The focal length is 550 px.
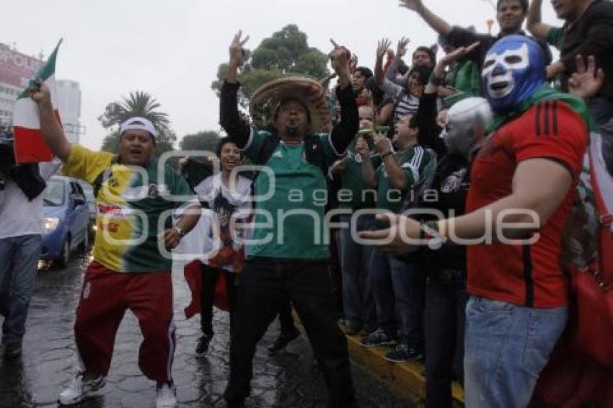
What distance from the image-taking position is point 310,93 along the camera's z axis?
387cm

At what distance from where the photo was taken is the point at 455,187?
3.05 metres

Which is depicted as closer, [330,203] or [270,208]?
[270,208]

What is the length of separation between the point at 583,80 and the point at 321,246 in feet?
6.09

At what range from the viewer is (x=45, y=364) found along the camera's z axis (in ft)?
15.5

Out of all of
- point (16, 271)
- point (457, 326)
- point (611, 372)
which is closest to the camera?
point (611, 372)

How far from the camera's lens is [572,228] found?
196 centimetres

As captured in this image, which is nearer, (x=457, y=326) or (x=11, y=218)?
(x=457, y=326)

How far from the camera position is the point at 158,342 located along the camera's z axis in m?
3.86

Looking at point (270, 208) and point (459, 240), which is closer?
point (459, 240)

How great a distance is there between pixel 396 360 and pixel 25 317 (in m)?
3.32

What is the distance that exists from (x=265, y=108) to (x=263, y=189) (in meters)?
0.75

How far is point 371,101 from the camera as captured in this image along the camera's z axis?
5.81 m

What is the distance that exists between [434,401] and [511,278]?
1580mm

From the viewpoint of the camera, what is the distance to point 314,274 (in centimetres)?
361

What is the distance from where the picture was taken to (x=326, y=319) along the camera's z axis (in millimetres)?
3533

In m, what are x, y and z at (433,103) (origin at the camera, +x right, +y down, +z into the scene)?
(0.87, -0.69, 3.76)

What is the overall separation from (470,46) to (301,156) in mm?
1404

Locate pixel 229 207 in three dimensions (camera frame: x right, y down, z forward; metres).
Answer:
(-0.73, 0.03, 5.19)

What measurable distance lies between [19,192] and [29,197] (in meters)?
0.16

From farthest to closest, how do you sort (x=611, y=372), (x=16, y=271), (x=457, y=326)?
(x=16, y=271) → (x=457, y=326) → (x=611, y=372)

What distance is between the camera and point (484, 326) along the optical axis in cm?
196

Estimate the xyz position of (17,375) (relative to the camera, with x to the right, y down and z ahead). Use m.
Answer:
(-2.33, 1.39, 4.43)
